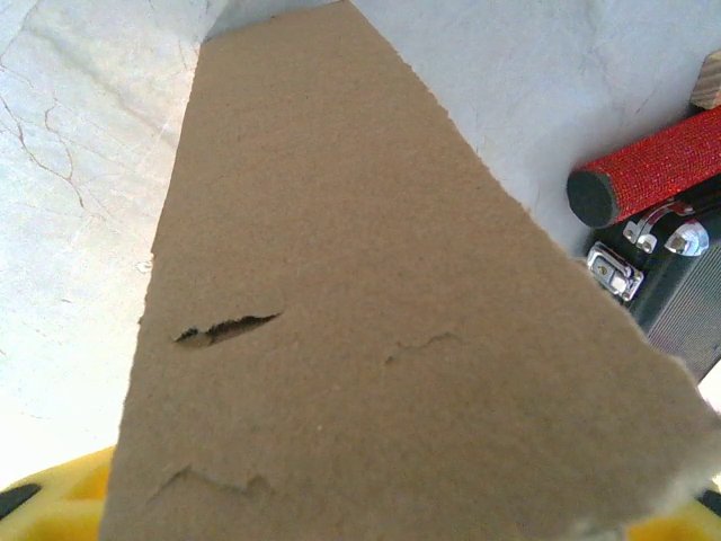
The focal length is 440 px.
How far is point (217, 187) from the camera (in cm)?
8.1
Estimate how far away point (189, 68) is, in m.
0.149
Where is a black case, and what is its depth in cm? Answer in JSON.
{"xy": [682, 317], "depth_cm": 32.0}
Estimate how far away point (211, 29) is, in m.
0.145
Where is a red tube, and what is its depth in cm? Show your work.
Position in the image: (659, 168)
Edge pixels: (638, 141), (664, 199)
Size in pixels = √((664 - 638)² + (199 - 141)²) = 64 px
Physical size ≈ 3.8 cm
Distance from the camera = focal length · physical size / size in pixels = 440 · 3.8 / 64 = 26.1 cm
